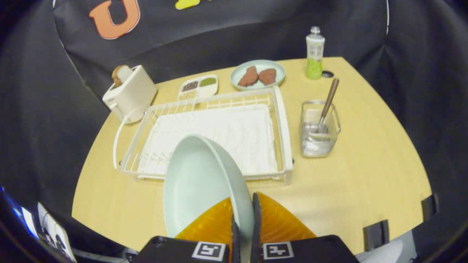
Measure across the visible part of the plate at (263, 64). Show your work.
Physical span ≈ 20.1 cm
Edges: (230, 77), (285, 71)
Span in pixels = √((285 − 230)² + (77 − 71)²) = 55 px
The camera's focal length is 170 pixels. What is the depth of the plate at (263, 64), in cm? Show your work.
Depth = focal length × physical span / span in pixels = 170 × 20.1 / 55 = 62.1 cm
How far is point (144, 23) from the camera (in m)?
0.534
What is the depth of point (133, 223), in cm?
28.0
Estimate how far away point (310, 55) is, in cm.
48.8
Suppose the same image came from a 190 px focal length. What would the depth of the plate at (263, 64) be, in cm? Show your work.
Depth = focal length × physical span / span in pixels = 190 × 20.1 / 55 = 69.4 cm
